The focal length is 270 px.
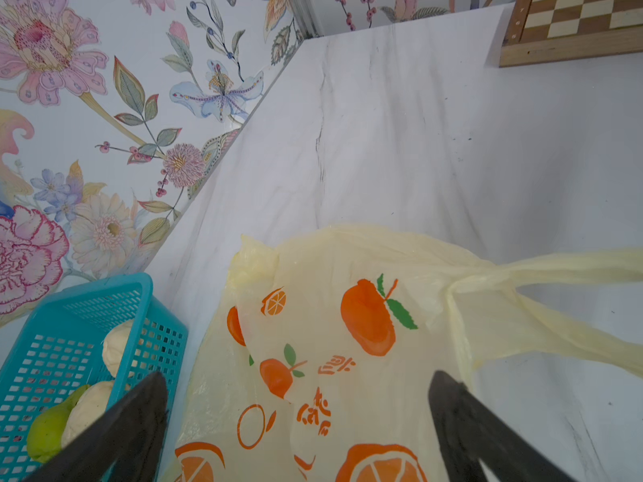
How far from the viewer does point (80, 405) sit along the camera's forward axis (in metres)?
0.30

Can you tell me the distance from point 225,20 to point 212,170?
29.4 cm

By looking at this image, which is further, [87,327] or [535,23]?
[87,327]

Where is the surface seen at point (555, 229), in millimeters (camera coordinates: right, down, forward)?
(220, -10, 276)

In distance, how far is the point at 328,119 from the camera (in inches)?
18.90

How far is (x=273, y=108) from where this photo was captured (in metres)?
0.57

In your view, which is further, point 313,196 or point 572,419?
point 313,196

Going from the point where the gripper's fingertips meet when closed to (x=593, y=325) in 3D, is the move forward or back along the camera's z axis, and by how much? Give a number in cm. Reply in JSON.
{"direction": "forward", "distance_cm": 14.0}

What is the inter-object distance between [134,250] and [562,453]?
24.96 inches

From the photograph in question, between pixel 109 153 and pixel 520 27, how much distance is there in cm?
64.6

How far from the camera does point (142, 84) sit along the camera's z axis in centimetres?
46.1

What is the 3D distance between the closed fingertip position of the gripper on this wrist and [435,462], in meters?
0.16

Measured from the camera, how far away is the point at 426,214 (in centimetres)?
33.0

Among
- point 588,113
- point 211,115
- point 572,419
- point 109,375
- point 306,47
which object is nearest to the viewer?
point 572,419

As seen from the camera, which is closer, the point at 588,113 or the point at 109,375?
the point at 588,113

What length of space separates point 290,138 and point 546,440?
0.48 m

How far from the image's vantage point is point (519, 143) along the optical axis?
1.075 feet

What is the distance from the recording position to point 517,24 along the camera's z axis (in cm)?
37.3

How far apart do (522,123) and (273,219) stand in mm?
337

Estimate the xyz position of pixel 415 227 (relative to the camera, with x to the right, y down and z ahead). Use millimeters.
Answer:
(108, -16, 327)

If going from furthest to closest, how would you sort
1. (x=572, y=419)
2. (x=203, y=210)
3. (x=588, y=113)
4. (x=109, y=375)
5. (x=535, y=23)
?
(x=203, y=210) → (x=109, y=375) → (x=535, y=23) → (x=588, y=113) → (x=572, y=419)

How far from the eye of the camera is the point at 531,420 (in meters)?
0.22

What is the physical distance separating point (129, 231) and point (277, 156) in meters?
0.32

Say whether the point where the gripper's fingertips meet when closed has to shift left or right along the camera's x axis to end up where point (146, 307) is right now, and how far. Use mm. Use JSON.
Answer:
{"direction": "left", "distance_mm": 186}

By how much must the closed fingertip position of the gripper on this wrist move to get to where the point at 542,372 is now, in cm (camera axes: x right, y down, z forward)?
(18.2, 4.9, 13.6)

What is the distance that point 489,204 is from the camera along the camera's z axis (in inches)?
12.19

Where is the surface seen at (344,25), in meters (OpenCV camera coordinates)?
(0.055, -0.501, 0.667)
